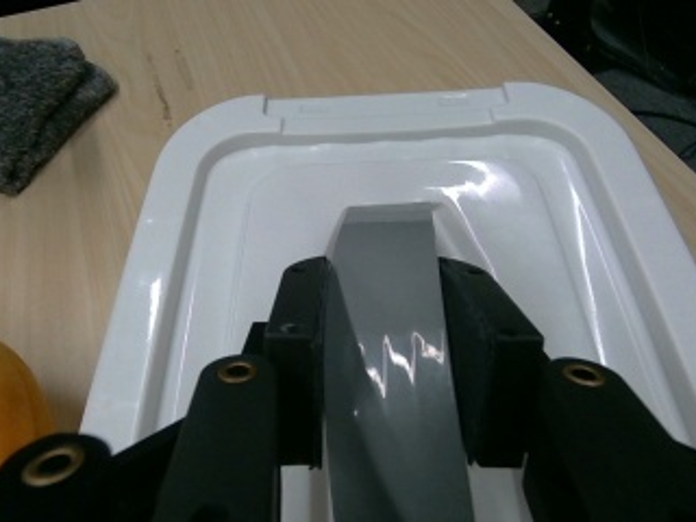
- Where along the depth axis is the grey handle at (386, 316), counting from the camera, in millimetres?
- Approximately 88 millimetres.
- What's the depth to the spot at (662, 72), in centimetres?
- Approximately 138.9 centimetres.
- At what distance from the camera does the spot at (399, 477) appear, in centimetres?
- Approximately 7.4 centimetres.
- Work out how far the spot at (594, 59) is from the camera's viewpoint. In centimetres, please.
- Approximately 147.2 centimetres.
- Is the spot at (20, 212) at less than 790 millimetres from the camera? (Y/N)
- Y.
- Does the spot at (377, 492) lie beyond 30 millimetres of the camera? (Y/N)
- Y.
